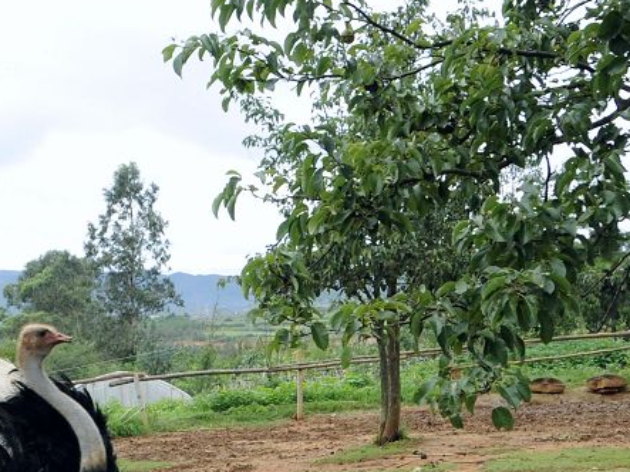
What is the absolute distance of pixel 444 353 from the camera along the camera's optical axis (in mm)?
3353

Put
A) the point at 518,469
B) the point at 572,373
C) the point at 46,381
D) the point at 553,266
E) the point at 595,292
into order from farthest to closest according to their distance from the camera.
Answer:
1. the point at 572,373
2. the point at 518,469
3. the point at 46,381
4. the point at 595,292
5. the point at 553,266

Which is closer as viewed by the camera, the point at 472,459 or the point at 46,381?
the point at 46,381

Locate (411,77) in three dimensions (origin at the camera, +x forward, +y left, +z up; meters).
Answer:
(4.67, -0.39, 0.64)

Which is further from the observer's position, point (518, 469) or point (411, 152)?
point (518, 469)

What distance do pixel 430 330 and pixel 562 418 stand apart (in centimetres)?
1378

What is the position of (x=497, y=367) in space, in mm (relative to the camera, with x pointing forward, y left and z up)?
(3162, -511, -370)

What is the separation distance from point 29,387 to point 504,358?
2738 millimetres

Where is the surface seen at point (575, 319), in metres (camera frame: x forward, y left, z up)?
(3.62, -0.83, -0.27)

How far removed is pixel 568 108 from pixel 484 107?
0.34m

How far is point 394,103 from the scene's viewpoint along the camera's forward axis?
4.45m

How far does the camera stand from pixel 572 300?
11.0 ft

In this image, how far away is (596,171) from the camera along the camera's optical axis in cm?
359

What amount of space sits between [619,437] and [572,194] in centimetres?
1080

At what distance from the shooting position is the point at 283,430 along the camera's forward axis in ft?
58.7

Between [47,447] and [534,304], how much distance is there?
106 inches

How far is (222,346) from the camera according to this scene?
121 feet

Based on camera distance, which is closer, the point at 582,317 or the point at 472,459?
the point at 582,317

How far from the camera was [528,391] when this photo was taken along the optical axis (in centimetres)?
316

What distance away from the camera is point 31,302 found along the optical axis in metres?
40.4

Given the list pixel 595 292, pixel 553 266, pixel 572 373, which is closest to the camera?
pixel 553 266

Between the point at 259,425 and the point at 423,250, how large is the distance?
287 inches

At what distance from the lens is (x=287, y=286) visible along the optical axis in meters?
4.12
